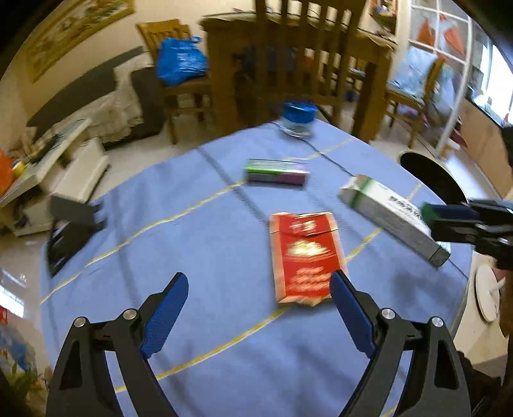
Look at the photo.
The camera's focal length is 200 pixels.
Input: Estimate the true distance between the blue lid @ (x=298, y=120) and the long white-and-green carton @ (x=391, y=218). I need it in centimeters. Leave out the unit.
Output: 22.7
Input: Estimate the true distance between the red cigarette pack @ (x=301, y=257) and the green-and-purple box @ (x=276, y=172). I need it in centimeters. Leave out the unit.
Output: 11.9
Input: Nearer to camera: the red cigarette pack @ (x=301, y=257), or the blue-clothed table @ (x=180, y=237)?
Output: red cigarette pack
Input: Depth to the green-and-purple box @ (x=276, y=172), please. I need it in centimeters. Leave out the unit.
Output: 24.5
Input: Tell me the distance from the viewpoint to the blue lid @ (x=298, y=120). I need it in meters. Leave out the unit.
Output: 0.311
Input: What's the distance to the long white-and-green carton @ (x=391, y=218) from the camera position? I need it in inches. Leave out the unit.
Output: 7.6
